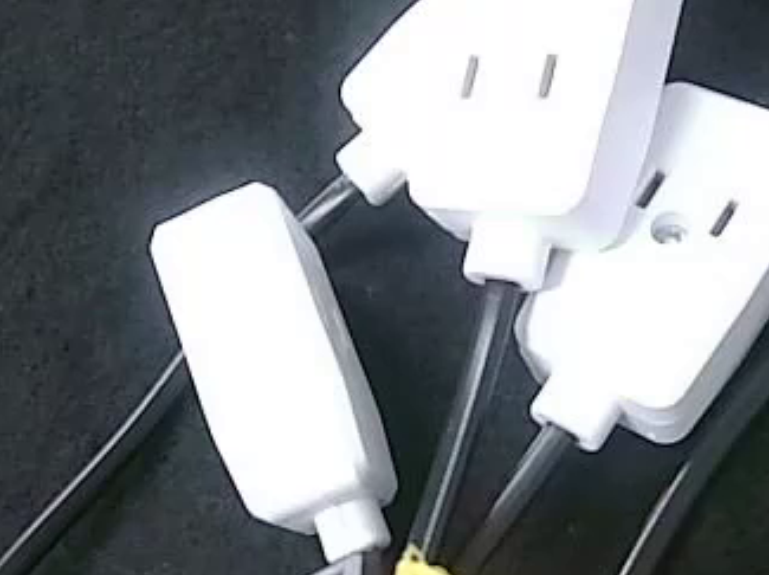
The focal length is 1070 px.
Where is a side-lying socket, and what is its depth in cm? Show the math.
Position in the image: (270, 370)
Endpoints: (211, 200), (328, 513)
Size in pixels = sqrt((328 - 211)^2 + (513 - 200)^2) = 334 px
Real size: about 5.2 cm
Depth = focal length * real size / size in pixels = 1070 * 5.2 / 334 = 16.7 cm
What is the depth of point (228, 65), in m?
0.216
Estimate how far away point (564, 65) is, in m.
0.148
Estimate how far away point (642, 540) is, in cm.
16.3
